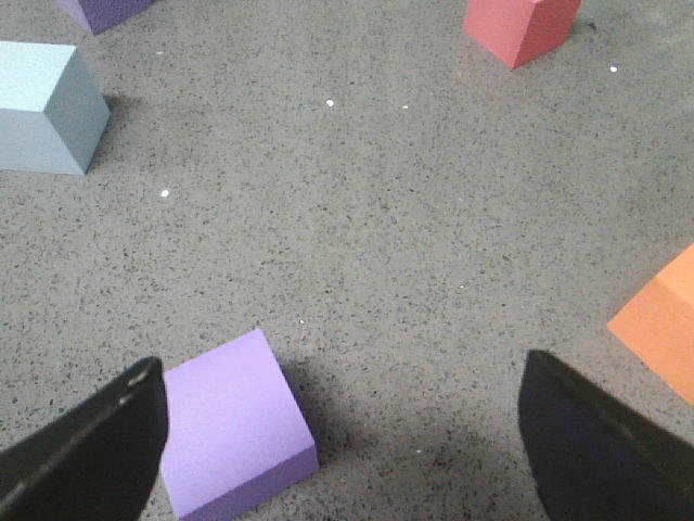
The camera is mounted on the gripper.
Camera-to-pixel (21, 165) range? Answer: 37 centimetres.
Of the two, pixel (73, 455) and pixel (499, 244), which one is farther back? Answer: Pixel (499, 244).
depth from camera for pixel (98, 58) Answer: 44 centimetres.
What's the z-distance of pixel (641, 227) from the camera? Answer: 36 centimetres.
